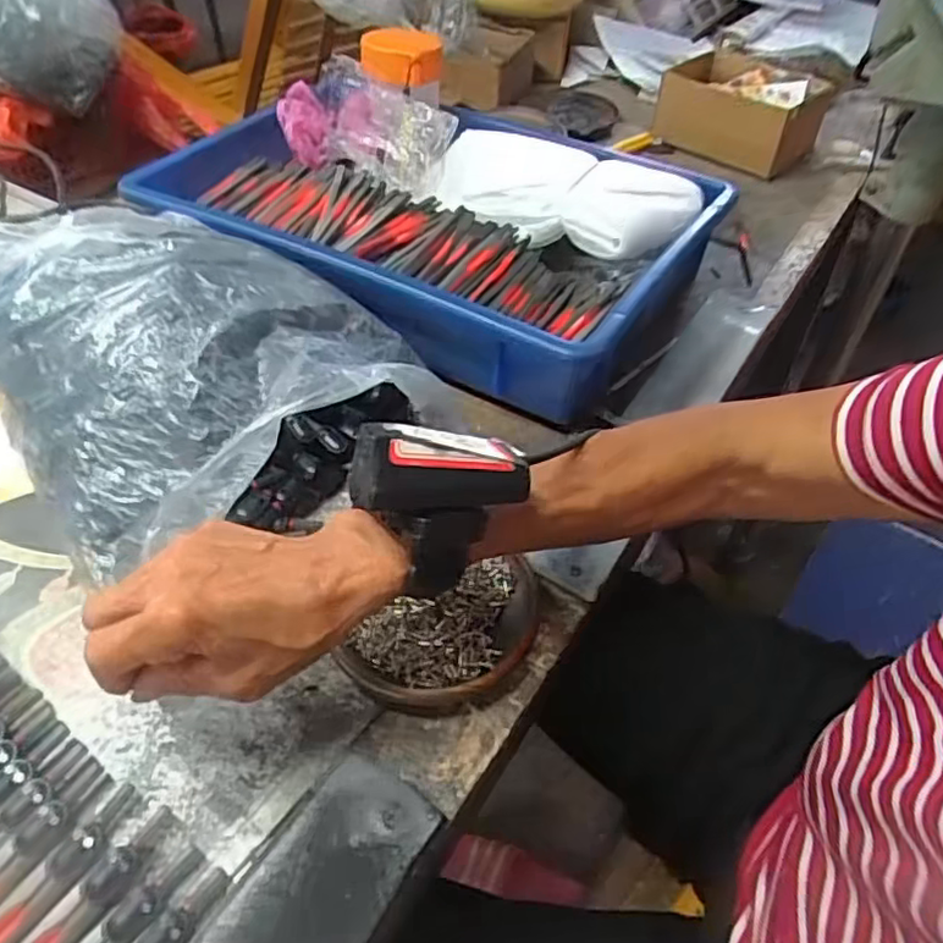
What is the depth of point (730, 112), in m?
0.76
